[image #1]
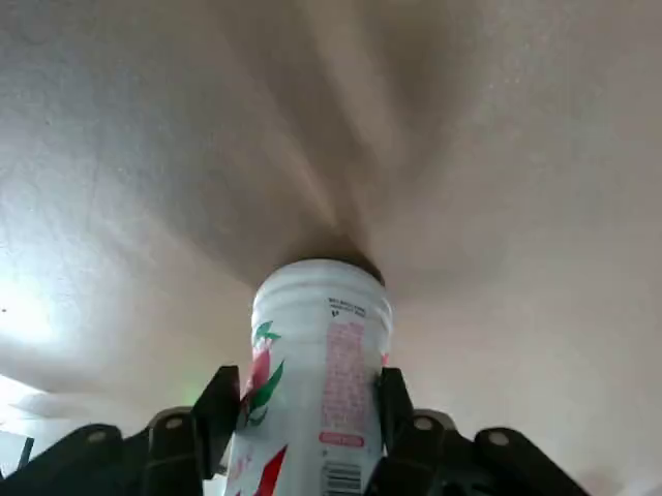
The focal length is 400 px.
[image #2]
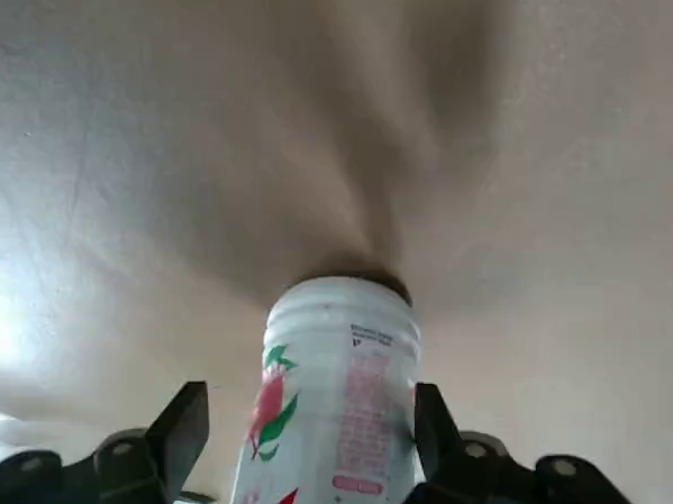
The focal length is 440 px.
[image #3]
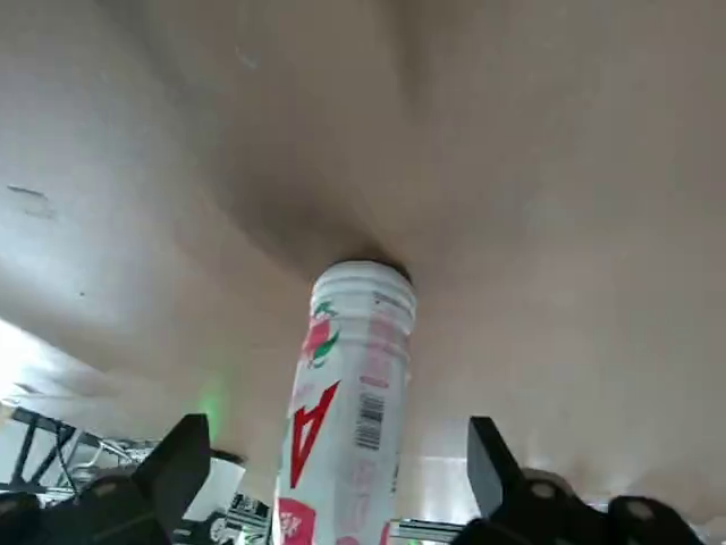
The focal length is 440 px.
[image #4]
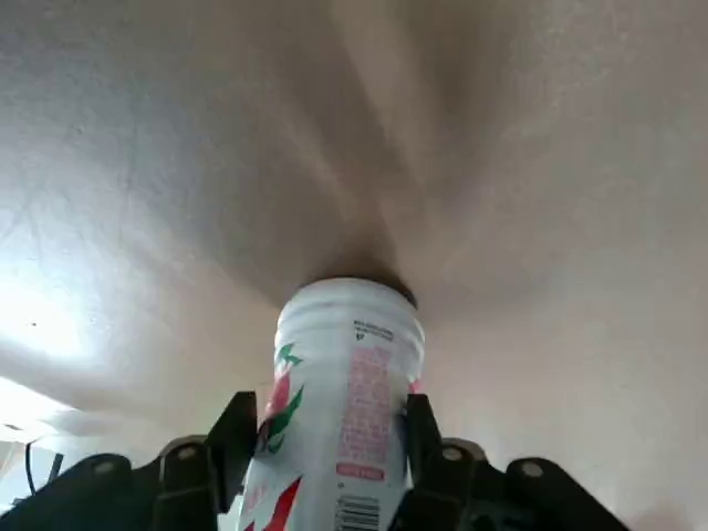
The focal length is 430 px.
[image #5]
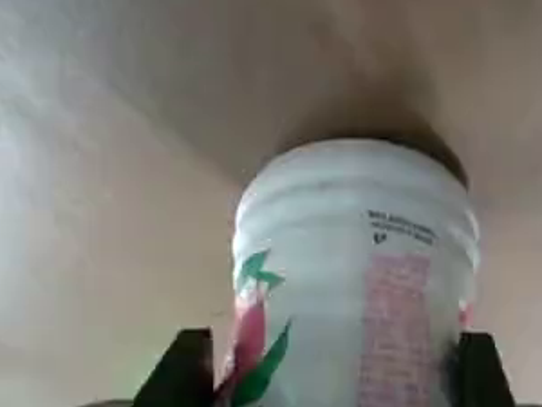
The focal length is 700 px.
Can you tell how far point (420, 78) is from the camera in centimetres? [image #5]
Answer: 15.2
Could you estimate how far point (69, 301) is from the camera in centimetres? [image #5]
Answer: 31.7
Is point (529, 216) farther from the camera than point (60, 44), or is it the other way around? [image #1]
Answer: point (529, 216)
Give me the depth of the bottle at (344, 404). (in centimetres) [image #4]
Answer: 13.3
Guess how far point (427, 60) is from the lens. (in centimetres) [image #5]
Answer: 14.6
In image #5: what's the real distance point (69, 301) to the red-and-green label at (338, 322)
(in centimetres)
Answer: 20.7
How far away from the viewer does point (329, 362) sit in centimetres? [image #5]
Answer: 13.2
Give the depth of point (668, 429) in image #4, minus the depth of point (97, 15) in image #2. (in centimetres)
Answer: 16.9
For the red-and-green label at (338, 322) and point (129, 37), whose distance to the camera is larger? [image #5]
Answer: point (129, 37)
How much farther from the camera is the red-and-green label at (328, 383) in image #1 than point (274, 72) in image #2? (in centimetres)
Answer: 2.5
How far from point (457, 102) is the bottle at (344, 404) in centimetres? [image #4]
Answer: 9.3
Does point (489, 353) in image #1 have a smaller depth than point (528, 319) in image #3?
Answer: yep
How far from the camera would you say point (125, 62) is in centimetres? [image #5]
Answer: 16.8
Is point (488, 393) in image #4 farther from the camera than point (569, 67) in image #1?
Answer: yep
